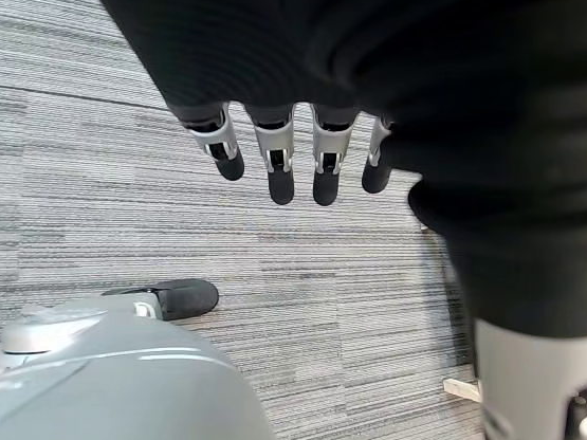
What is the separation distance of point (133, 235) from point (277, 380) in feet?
1.144

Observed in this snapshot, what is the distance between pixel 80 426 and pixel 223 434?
0.181 ft

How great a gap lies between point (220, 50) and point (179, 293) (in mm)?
507

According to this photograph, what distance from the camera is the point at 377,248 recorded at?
696mm

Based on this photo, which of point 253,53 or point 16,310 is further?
point 16,310

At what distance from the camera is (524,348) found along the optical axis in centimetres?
6.4

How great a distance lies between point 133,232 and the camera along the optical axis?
1.782ft

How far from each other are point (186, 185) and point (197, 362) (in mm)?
450

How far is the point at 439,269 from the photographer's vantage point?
75.5 cm

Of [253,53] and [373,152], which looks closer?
[253,53]

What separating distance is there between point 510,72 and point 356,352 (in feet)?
2.187

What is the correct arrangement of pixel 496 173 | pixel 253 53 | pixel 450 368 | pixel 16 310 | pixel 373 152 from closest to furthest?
pixel 496 173 → pixel 253 53 → pixel 373 152 → pixel 16 310 → pixel 450 368

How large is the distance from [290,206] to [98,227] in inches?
12.55

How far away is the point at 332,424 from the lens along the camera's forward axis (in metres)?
0.598

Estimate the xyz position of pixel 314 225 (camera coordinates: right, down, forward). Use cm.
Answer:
(4.2, 1.2, 65.0)

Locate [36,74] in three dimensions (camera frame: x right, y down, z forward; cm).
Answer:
(-39.7, -22.4, 54.4)

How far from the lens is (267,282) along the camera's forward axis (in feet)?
1.958

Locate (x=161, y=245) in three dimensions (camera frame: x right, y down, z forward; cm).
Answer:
(-21.7, 4.4, 55.2)

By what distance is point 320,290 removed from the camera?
0.633 metres

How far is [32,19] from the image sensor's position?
21.89 inches

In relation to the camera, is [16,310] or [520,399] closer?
[520,399]

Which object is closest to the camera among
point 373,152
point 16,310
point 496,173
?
point 496,173

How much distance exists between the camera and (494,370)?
0.237ft
